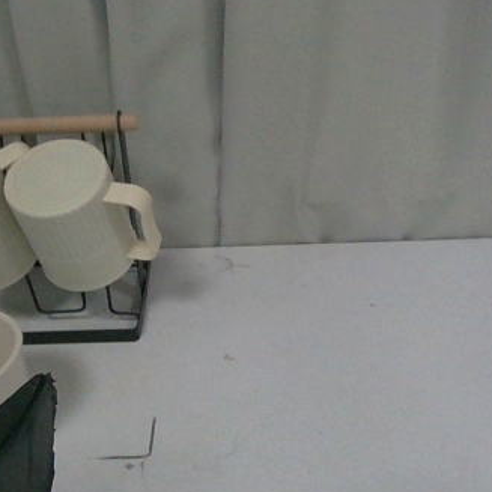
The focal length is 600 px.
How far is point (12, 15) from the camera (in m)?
0.472
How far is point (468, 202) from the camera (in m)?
0.611
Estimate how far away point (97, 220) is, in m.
0.426
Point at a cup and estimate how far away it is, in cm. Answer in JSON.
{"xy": [69, 206], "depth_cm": 40.8}
